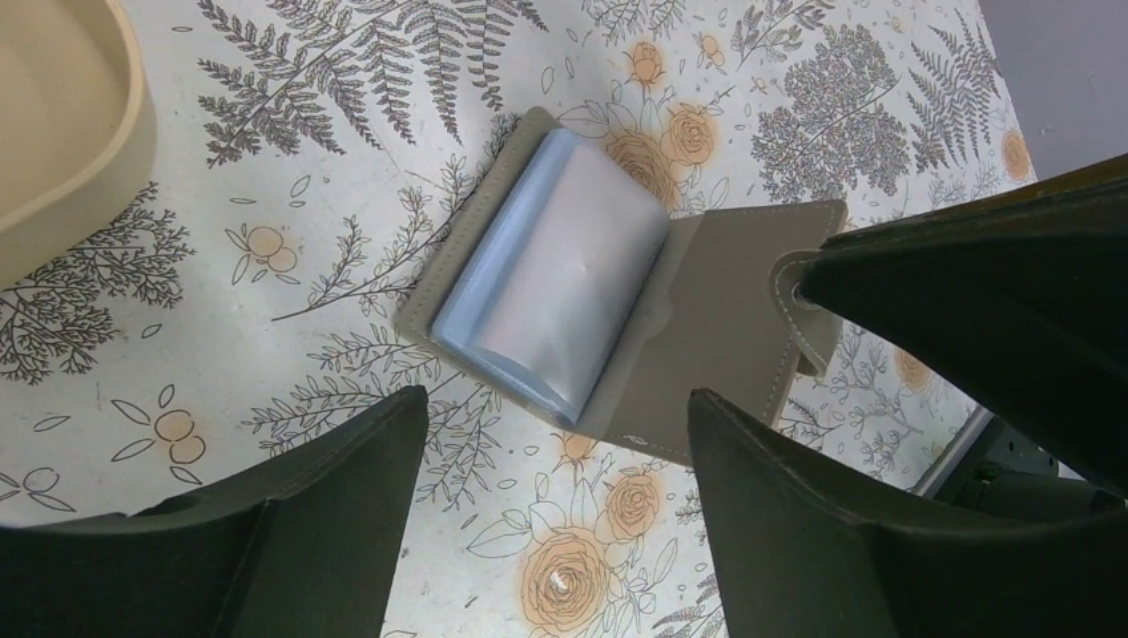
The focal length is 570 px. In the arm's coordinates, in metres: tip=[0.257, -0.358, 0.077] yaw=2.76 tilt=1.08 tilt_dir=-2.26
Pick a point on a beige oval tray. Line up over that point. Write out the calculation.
Beige oval tray: at (76, 105)
Spot straight below the gripper: (465, 396)
Error right in the picture ≈ -0.119 m
Error up in the picture ≈ 0.081 m
Picture right, in the arm's axes = (cos(yaw), sin(yaw)) = (cos(2.76), sin(2.76)) = (-0.928, 0.372)
Picture up, in the arm's axes = (-sin(yaw), cos(yaw)) = (-0.372, -0.928)
Move = error right × picture right + error up × picture up = -0.119 × (-0.928, 0.372) + 0.081 × (-0.372, -0.928) = (0.080, -0.119) m
Goal = tip + move = (0.257, -0.358) + (0.080, -0.119) = (0.337, -0.477) m
Length of the move = √(0.080² + (-0.119)²) = 0.143 m
Lined up before the move (within 0.02 m)? 0.143 ≥ 0.02, so no
